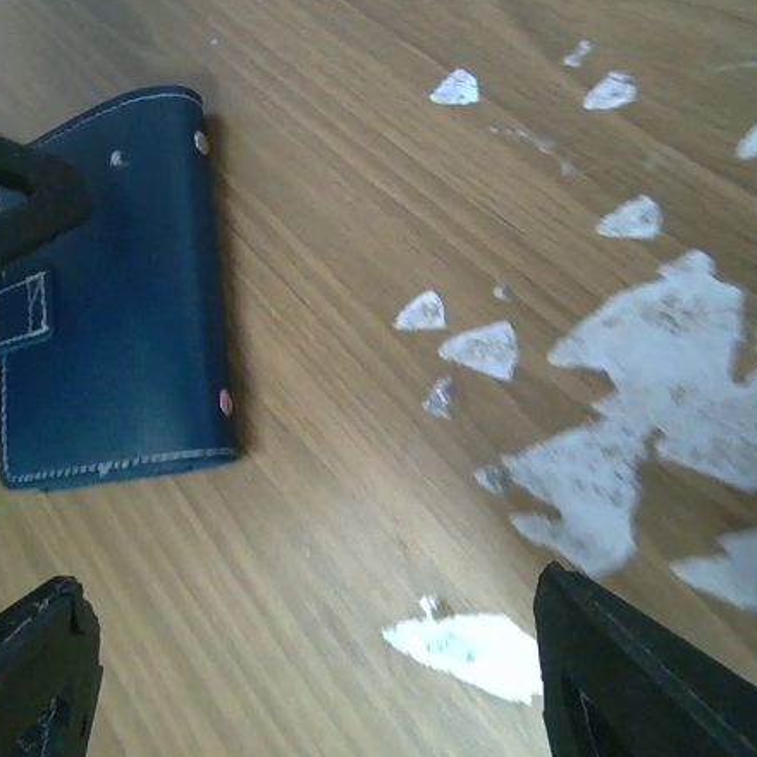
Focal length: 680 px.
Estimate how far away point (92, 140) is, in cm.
18.8
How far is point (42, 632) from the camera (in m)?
0.08
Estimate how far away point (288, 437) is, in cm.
17.1
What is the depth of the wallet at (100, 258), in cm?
19.1
